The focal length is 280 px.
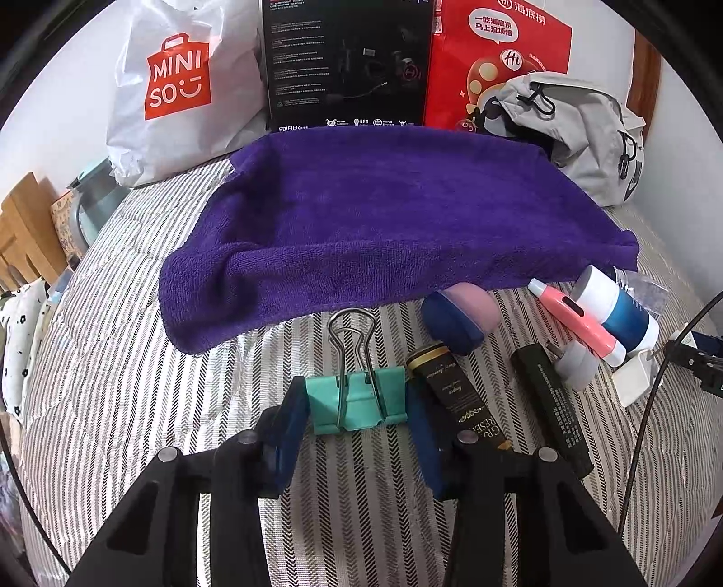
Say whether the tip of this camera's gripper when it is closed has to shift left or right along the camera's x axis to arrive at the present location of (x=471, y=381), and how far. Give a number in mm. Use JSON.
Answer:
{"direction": "right", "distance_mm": 58}

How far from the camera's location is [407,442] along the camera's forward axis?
0.111 m

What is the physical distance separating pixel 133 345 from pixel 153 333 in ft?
0.062

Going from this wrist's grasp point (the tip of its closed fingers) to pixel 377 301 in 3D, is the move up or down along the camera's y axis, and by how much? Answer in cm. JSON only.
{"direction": "up", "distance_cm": 4.1}

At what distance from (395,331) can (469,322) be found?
3.9 centimetres

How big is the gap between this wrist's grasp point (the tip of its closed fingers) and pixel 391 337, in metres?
0.031

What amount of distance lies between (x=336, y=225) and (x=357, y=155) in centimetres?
12.4

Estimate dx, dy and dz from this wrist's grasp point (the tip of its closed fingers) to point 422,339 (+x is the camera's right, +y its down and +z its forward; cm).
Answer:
(3.5, -2.1, 1.2)

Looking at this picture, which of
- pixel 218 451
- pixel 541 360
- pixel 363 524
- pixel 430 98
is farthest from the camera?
pixel 430 98

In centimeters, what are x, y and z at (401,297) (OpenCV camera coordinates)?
(2.4, -0.9, 15.0)

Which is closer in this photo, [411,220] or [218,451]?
[218,451]

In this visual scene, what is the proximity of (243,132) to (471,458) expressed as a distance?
0.394 meters

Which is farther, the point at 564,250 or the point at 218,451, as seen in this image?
the point at 564,250

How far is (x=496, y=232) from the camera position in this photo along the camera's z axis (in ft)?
0.628

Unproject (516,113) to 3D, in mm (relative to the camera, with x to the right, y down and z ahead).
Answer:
(203, -254, 240)

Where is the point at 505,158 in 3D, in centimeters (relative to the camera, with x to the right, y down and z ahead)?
(18.2, -19.0, 26.6)

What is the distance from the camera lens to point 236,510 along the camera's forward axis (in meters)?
0.045

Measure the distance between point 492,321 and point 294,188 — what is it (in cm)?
19.0

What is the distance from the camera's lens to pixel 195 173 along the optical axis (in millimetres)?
282

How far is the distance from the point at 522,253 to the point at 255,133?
1.148 ft

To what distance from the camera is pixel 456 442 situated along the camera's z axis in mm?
69

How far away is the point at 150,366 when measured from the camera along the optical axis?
0.129 m

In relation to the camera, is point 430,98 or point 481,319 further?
point 430,98

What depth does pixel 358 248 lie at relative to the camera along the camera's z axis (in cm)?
12.8

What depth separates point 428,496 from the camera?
9.6cm

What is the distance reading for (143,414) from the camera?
112mm

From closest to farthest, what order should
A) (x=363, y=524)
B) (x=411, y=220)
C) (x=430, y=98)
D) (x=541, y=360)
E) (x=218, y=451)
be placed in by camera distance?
(x=218, y=451) → (x=363, y=524) → (x=541, y=360) → (x=411, y=220) → (x=430, y=98)
